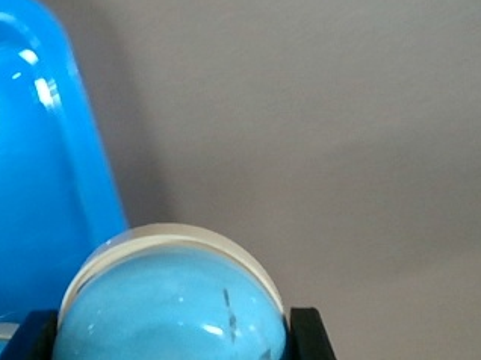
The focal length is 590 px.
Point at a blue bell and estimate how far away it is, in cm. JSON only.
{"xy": [171, 357], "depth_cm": 12.2}
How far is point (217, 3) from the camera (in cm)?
27.6
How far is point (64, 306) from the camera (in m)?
0.148
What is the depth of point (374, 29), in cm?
27.3
